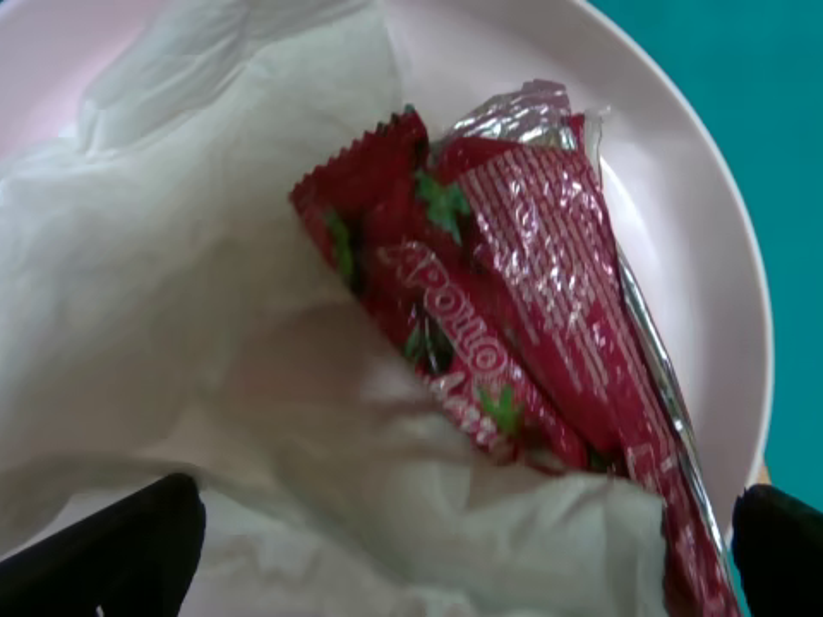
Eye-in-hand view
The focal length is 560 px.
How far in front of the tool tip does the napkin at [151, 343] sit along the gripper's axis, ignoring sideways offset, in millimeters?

around 31 mm

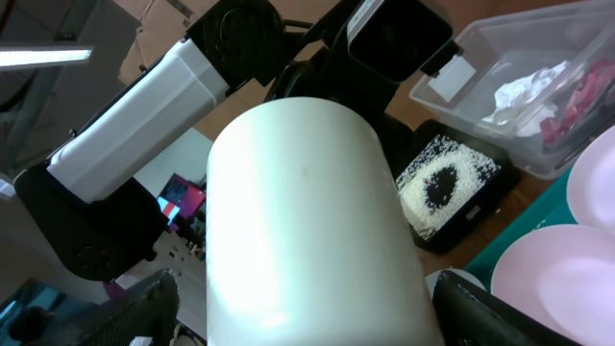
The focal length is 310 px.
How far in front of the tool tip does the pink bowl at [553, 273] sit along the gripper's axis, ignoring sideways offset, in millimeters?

around 176 mm

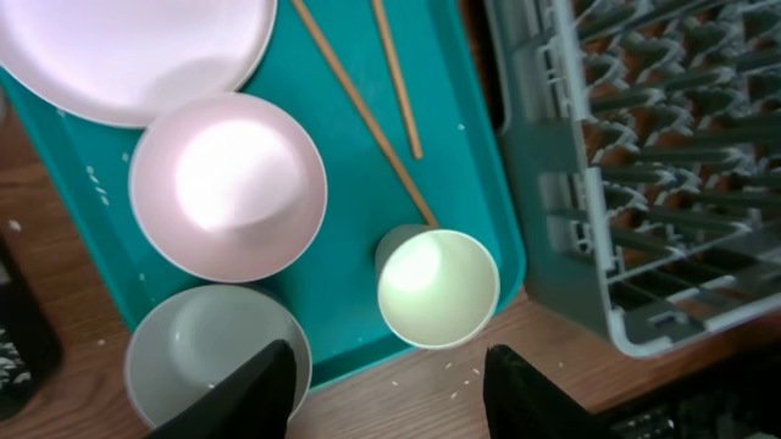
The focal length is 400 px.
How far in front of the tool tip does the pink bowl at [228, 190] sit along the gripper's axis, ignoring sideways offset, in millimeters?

around 200 mm

